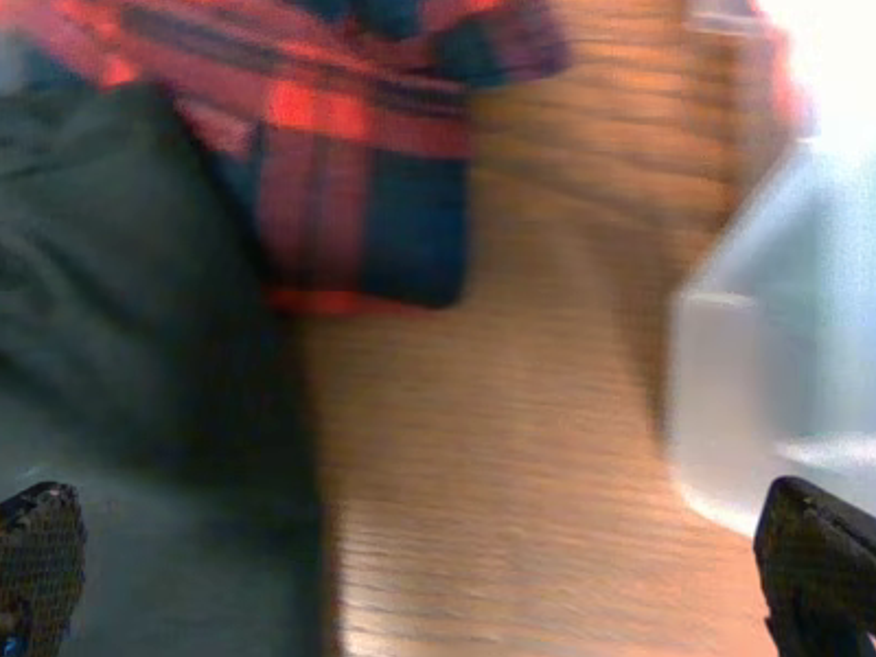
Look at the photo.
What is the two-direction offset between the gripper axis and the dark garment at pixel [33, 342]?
9.2 centimeters left; 2.2 centimeters down.

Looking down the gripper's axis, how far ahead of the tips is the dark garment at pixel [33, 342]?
7.9 centimeters.

